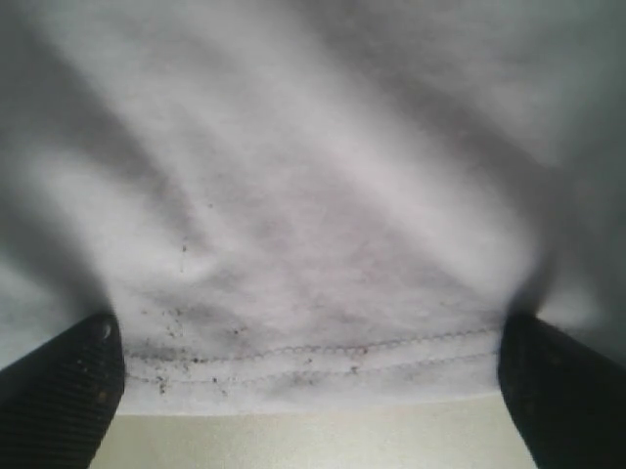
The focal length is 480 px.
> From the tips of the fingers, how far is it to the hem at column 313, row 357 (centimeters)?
I'd put it at 0.5 cm.
